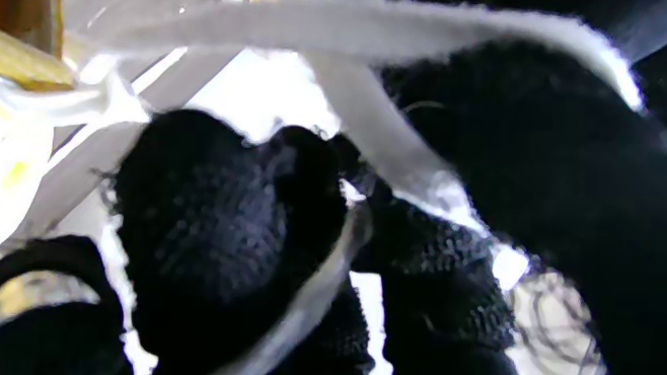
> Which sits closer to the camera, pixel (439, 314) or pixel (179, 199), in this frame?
pixel (179, 199)
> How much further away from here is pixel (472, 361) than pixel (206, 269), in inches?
1.6 in
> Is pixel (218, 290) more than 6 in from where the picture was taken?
no
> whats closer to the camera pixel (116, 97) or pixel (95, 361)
pixel (95, 361)
